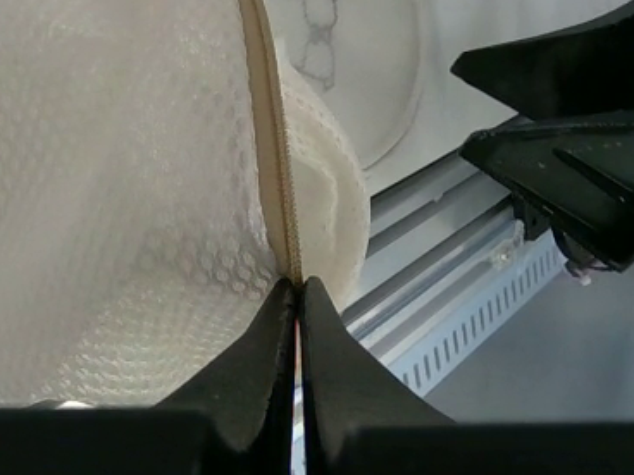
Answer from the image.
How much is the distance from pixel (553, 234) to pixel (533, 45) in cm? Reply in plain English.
The direct distance between pixel (553, 234) and pixel (533, 45) works out to 23 cm.

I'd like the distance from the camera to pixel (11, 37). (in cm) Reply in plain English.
Pixel (11, 37) lies at roughly 17 cm from the camera.

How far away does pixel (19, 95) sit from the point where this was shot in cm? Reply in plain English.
Pixel (19, 95) has a depth from the camera of 17 cm.

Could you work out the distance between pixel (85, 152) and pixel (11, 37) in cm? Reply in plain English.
The real-world distance between pixel (85, 152) and pixel (11, 37) is approximately 4 cm.

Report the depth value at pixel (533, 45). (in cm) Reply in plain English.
In camera coordinates, pixel (533, 45) has a depth of 34 cm.

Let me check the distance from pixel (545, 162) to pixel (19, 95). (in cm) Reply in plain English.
The distance of pixel (545, 162) from pixel (19, 95) is about 19 cm.

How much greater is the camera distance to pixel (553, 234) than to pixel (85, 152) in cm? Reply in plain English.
The distance from the camera to pixel (553, 234) exceeds that to pixel (85, 152) by 37 cm.

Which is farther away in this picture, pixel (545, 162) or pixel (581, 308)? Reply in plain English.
Between pixel (581, 308) and pixel (545, 162), the one that lies farther from the camera is pixel (581, 308).

